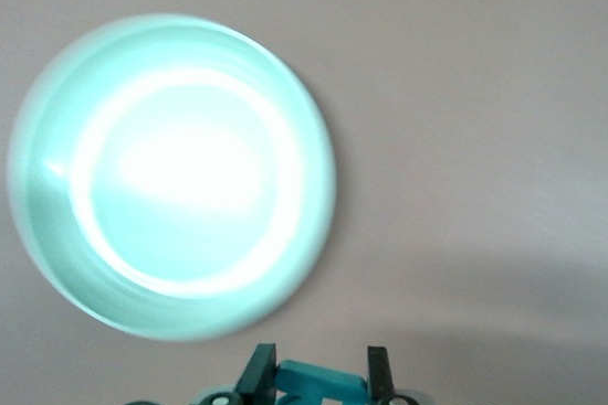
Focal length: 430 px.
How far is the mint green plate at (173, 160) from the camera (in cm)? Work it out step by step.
True size ≈ 20.1 cm
Edge pixels: (171, 16), (171, 339)
Apparent size = 339 − 16 = 323 px
Depth = focal length × true size ÷ apparent size = 430 × 20.1 ÷ 323 = 26.8 cm
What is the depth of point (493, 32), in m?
0.284
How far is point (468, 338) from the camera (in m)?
0.285
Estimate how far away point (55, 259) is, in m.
0.273
